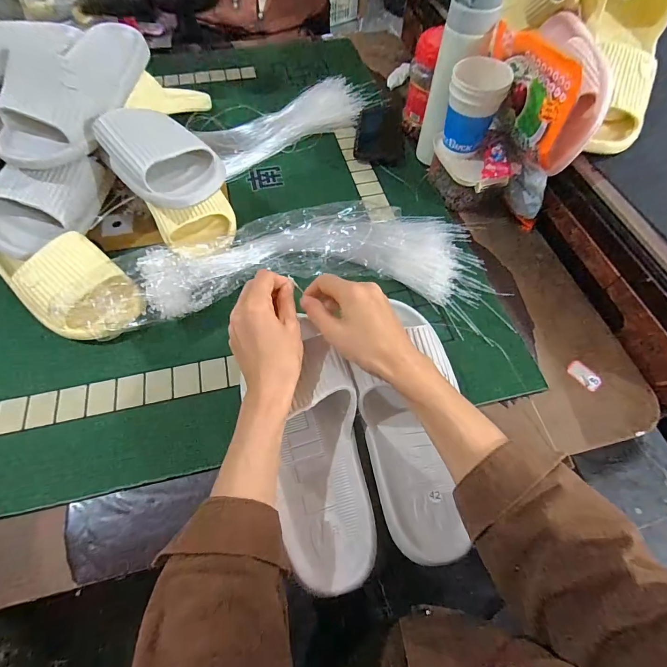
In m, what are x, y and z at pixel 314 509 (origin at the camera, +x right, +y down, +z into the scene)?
(-0.018, 0.163, 0.332)

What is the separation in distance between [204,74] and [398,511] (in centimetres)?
87.2

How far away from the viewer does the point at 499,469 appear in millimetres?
271

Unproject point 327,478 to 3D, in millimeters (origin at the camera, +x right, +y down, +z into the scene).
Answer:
(-6, 139, 343)

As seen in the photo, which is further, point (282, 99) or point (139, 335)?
point (282, 99)

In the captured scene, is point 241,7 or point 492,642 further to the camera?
point 241,7

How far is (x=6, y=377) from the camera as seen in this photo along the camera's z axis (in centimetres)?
43.1

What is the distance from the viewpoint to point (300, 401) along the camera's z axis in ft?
1.112

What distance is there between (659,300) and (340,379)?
0.368 metres

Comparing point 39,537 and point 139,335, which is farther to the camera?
point 139,335

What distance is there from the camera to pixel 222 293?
0.441 meters

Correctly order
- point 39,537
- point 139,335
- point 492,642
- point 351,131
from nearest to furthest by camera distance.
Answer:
point 492,642, point 39,537, point 139,335, point 351,131

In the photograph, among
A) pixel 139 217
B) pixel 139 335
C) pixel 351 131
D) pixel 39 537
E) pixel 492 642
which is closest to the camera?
pixel 492 642

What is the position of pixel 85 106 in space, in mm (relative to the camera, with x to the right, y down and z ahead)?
(-313, -287, 451)

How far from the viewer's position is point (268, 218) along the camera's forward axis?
49.2cm

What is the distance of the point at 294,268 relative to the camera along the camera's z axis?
480mm

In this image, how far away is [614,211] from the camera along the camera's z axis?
433mm

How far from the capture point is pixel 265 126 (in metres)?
0.635

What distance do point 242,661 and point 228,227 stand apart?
46.6cm

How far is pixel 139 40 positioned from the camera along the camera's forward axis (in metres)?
0.510

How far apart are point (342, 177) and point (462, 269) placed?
26.6cm

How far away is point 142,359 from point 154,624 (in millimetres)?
279

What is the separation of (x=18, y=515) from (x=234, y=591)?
0.247 meters
